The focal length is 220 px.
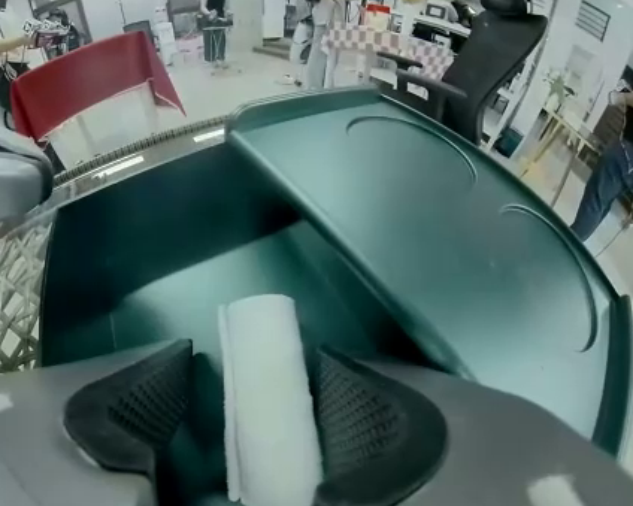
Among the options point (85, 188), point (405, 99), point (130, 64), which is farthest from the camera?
point (405, 99)

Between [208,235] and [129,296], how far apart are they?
0.060 m

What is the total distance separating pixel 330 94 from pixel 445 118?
88.3 centimetres

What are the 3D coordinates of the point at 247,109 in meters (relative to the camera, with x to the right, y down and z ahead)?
(-0.036, -0.082, 0.110)

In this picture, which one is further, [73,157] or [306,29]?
[306,29]

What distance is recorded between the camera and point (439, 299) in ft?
0.250

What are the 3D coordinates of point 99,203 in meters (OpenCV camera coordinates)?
(-0.120, -0.027, 0.087)

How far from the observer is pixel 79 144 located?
1.079 meters

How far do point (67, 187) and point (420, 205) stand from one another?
336 mm

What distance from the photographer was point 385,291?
7.5 centimetres

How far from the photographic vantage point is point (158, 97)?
71.1 cm

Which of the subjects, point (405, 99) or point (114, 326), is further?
point (405, 99)

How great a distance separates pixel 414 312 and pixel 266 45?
5.712 m

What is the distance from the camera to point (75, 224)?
0.087m

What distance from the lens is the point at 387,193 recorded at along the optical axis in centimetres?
10.2

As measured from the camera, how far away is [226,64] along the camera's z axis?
276.2 centimetres

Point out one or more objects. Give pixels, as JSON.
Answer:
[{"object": "white rolled cloth", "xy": [266, 402]}]

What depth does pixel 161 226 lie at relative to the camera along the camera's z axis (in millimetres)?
118
